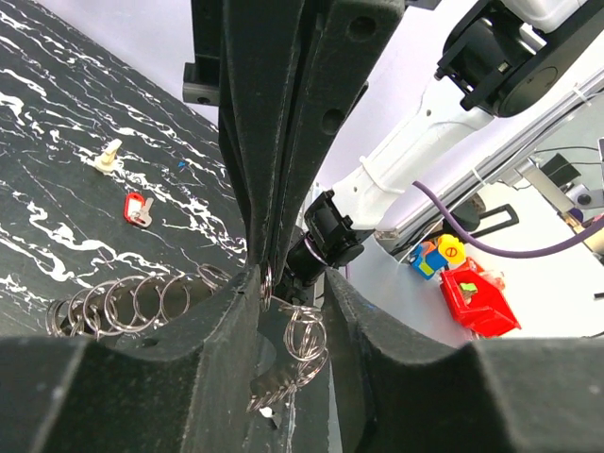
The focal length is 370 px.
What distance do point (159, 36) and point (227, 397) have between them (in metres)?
0.724

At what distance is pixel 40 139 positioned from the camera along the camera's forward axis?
1.414 feet

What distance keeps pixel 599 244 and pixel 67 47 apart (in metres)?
2.957

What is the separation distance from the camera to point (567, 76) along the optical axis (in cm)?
63.6

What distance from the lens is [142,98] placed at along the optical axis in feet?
2.015

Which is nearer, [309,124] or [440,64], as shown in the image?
[309,124]

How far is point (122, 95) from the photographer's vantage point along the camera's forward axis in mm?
584

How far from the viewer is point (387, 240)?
0.847 metres

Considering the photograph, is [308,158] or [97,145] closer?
[308,158]

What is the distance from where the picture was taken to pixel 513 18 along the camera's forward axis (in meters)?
0.336

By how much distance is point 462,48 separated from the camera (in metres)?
0.356

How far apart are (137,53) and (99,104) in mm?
190

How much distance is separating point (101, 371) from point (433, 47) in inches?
28.64

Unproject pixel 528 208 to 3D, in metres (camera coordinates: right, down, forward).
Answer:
(1.467, -0.135, 2.305)

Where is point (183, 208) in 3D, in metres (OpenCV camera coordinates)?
(-0.155, -0.030, 0.512)

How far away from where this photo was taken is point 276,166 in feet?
0.458

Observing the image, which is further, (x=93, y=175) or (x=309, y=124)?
(x=93, y=175)
